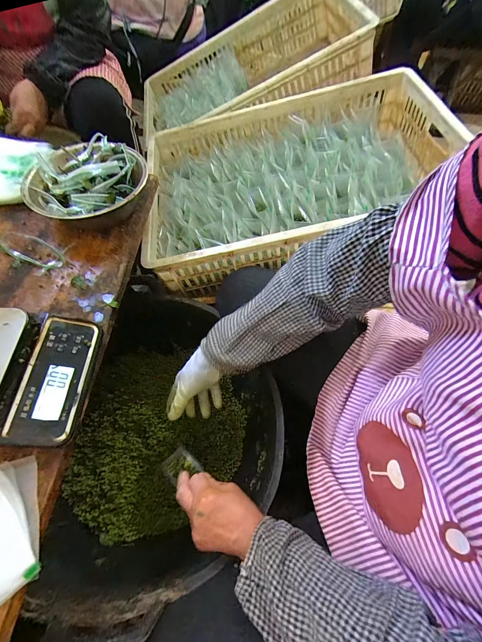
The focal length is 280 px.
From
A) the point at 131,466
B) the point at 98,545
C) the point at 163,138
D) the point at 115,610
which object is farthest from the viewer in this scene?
the point at 163,138

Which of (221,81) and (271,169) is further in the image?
(221,81)

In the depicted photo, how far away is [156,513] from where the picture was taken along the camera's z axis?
0.501 metres

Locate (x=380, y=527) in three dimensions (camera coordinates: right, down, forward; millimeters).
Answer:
(145, 214, 291)

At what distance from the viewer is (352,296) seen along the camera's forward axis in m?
0.293

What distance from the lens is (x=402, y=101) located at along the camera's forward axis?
71.9 centimetres

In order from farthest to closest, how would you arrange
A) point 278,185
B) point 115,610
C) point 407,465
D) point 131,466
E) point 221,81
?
point 221,81 > point 278,185 > point 131,466 > point 115,610 > point 407,465

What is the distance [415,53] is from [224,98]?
2032 millimetres

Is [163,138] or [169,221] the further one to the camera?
[163,138]

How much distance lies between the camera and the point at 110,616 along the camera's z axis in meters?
0.321

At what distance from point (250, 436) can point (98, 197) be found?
48.3cm

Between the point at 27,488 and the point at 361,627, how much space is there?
1.079 feet

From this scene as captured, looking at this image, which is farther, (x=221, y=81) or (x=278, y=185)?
(x=221, y=81)

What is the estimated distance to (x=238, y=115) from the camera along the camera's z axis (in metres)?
0.707

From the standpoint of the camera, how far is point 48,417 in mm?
307

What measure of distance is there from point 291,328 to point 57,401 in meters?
0.287

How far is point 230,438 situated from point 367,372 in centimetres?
29.5

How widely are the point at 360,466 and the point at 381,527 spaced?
0.189 feet

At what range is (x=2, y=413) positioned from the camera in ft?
0.959

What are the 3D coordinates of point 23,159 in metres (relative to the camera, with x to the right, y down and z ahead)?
(-0.406, -0.302, 0.526)

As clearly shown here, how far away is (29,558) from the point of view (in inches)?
10.35

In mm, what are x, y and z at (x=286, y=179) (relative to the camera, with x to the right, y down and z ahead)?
(95, -297, 590)

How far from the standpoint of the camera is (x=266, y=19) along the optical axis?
0.837m
